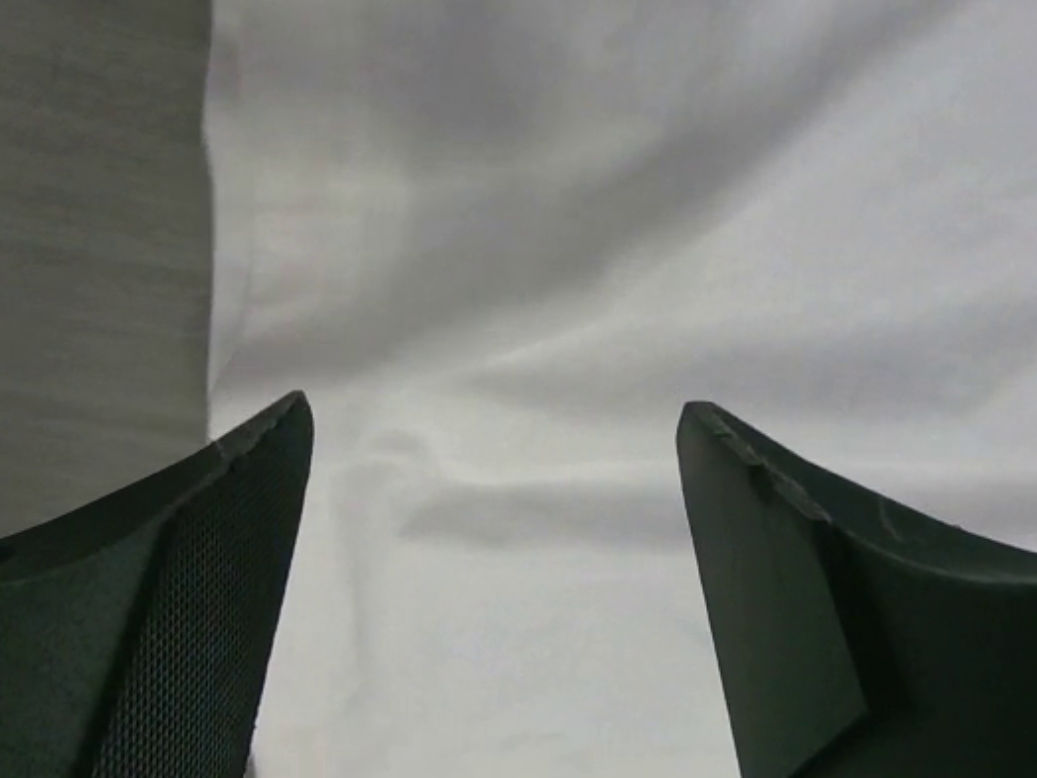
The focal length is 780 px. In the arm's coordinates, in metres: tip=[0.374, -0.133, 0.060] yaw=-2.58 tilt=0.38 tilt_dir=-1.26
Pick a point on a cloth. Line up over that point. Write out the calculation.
Cloth: pixel (602, 135)
Where the gripper would land: (482, 295)
Gap right in the image ≈ 0.027 m
Gap up in the image ≈ 0.040 m
Image right, in the arm's axes = (cos(yaw), sin(yaw)) = (cos(-2.58), sin(-2.58)) = (-0.846, -0.533)
Image up, in the arm's axes = (-sin(yaw), cos(yaw)) = (0.533, -0.846)
Move = gap right · image right + gap up · image up = 0.027 · (-0.846, -0.533) + 0.040 · (0.533, -0.846) = (-0.002, -0.048) m
Goal = tip + move = (0.374, -0.133) + (-0.002, -0.048) = (0.372, -0.181) m
Distance to move = √((-0.002)² + (-0.048)²) = 0.048 m
Lined up before the move (within 0.02 m)? 0.048 ≥ 0.02, so no
